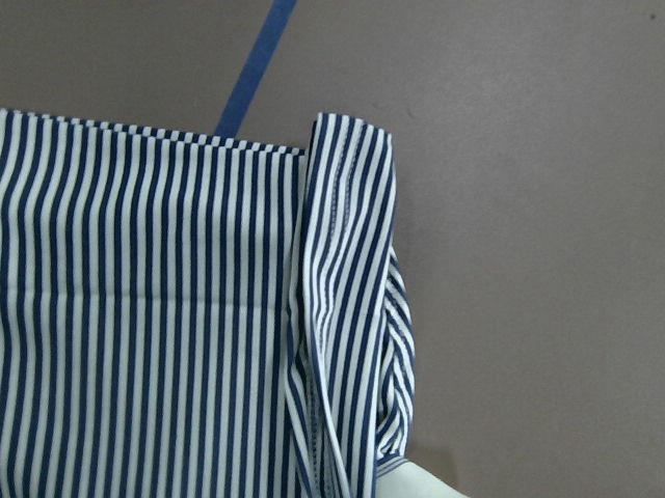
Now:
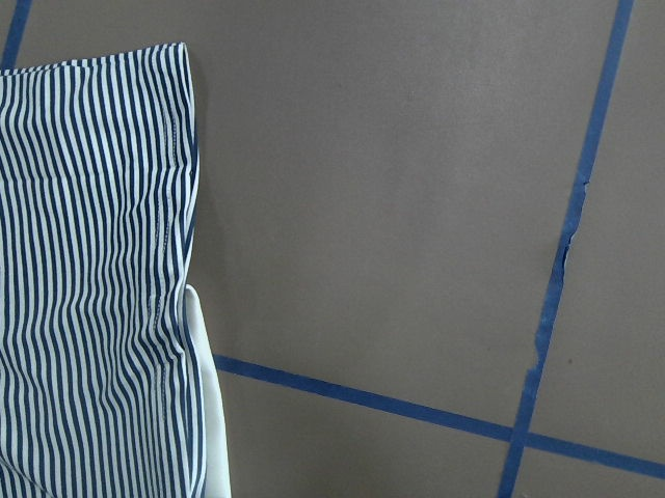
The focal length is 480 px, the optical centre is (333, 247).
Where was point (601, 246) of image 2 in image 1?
out of view
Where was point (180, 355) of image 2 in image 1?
out of view
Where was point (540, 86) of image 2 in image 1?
out of view
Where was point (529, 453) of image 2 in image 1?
out of view
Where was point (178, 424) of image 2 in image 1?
out of view
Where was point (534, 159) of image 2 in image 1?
out of view
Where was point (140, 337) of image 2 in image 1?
out of view
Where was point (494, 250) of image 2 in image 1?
out of view
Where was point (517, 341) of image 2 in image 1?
out of view
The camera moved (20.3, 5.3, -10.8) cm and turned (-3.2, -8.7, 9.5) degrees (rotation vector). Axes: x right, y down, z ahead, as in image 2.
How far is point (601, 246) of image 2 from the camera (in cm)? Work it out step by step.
Same point in image 1: out of view, so can't triangulate
Depth by eye ≈ 32.2 cm
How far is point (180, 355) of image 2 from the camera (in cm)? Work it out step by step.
Same point in image 1: out of view, so can't triangulate
Depth by eye ≈ 30.0 cm
